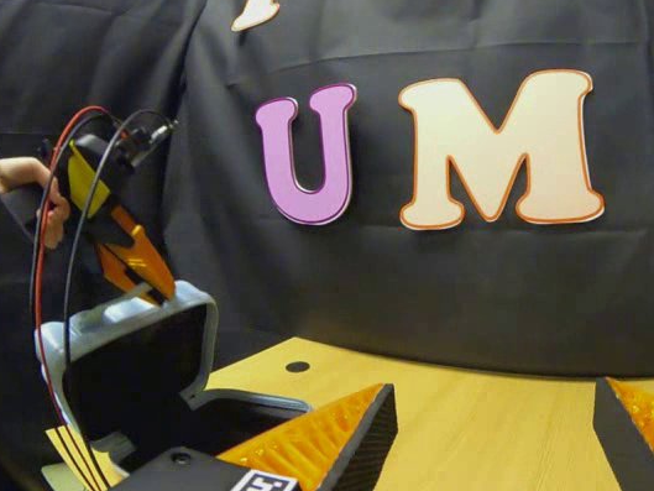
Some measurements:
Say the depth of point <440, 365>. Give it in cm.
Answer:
76.6 centimetres
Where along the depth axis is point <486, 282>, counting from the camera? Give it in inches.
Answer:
26.0 inches
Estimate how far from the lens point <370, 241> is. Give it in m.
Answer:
0.782 metres
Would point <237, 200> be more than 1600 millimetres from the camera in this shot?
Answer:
No
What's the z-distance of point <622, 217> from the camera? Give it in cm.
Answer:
50.4 centimetres
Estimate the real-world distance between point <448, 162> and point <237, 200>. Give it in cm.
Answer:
54.2 centimetres
